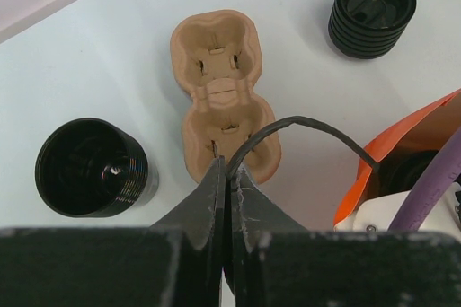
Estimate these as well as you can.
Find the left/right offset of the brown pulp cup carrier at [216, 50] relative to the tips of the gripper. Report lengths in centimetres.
About 1.8 centimetres to the left, I think.
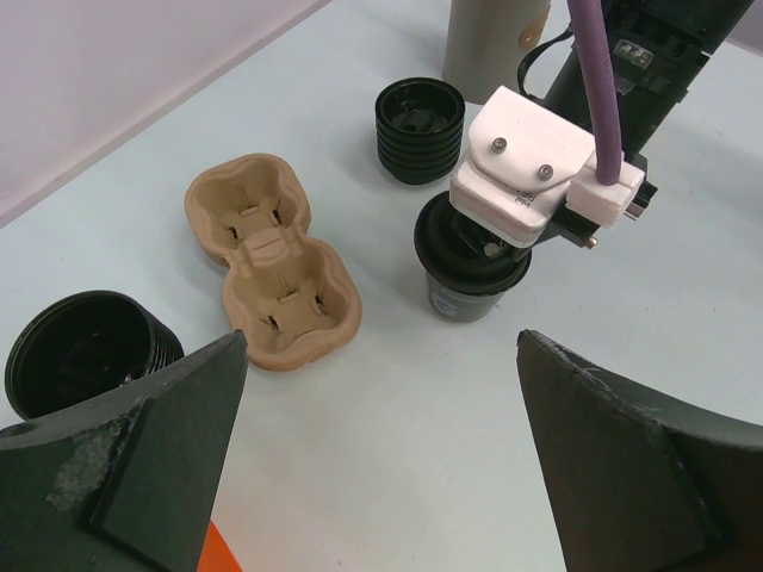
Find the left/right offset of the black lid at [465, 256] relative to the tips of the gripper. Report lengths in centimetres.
About 6.1 centimetres to the right, I think.
